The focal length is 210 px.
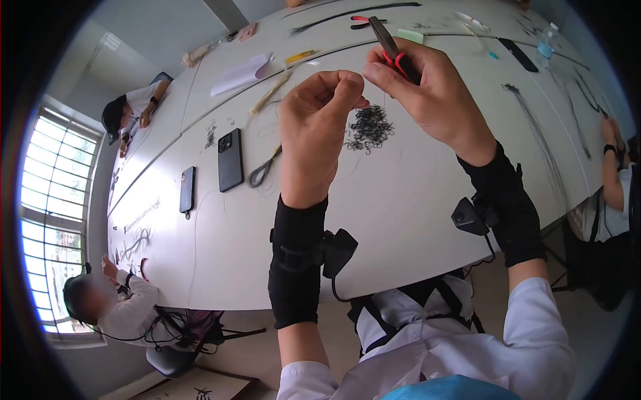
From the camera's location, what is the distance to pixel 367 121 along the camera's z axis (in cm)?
38.7

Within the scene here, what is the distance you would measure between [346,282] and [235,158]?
379 millimetres

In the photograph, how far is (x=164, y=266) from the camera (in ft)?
1.613

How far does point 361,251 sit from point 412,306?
0.217m

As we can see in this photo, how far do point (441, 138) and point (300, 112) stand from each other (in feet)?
0.404

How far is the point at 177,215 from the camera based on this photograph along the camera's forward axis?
49.2 cm

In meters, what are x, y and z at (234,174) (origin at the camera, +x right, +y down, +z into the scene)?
(-0.234, -0.085, 0.437)

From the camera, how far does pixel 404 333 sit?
1.189ft

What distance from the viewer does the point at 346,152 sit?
38.7 centimetres

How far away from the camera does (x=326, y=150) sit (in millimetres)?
163

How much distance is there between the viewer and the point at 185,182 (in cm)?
49.0

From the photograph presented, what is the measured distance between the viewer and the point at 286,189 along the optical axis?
0.612ft

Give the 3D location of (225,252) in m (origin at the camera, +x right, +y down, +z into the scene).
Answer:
(-0.257, 0.098, 0.428)

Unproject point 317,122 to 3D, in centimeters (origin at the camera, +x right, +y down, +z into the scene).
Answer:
(-1.4, -7.3, 15.7)

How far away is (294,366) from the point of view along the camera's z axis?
20.5cm
